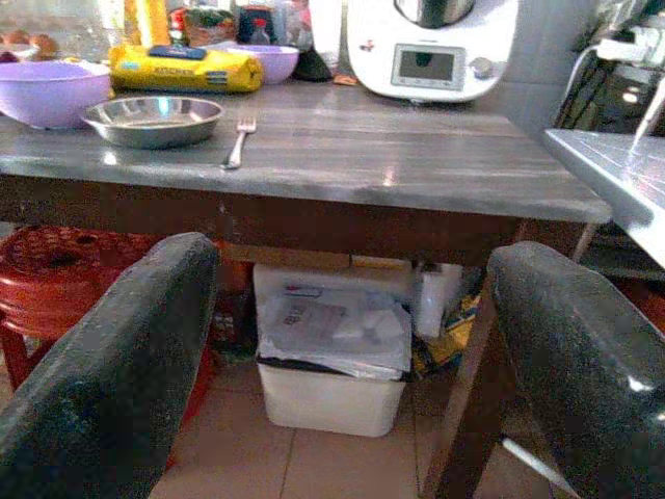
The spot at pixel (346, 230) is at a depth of 17.5 inches.
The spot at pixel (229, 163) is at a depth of 16.6 inches.
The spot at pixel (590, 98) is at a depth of 31.4 inches.
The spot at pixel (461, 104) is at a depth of 29.0 inches.
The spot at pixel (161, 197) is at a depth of 17.6 inches.
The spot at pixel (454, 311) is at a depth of 35.0 inches.
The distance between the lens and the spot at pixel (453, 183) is 16.2 inches.
